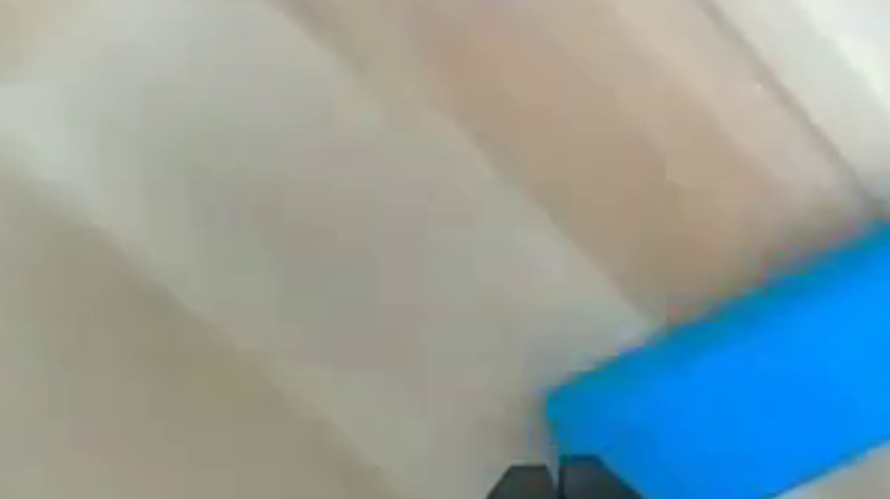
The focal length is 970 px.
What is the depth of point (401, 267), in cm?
13.3
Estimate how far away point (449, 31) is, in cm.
12.3
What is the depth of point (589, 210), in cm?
13.3
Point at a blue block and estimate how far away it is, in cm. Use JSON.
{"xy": [840, 360], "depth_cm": 13.2}
